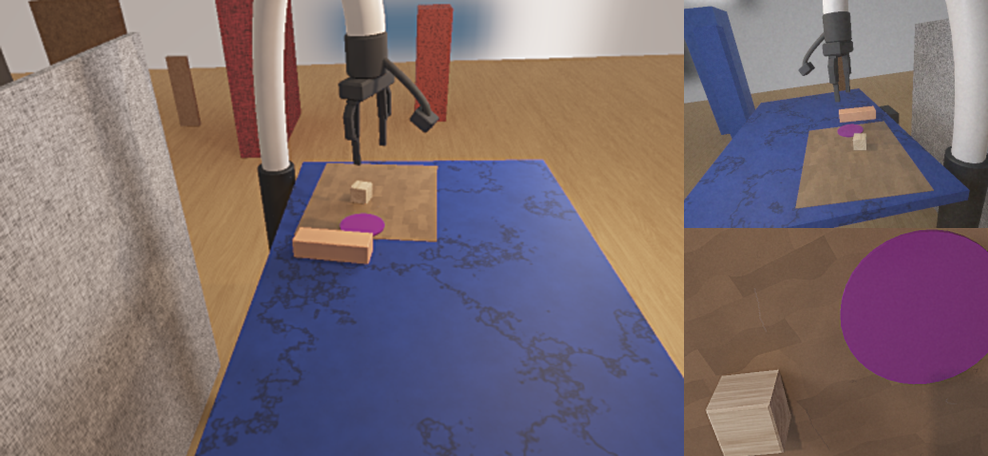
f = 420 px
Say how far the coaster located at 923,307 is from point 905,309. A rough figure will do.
The real-world distance between the coaster located at 923,307 and point 905,309 is approximately 9 mm.
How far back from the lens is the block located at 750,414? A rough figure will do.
The block located at 750,414 is at a depth of 220 mm.
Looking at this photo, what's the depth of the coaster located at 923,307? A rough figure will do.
The coaster located at 923,307 is at a depth of 221 mm.
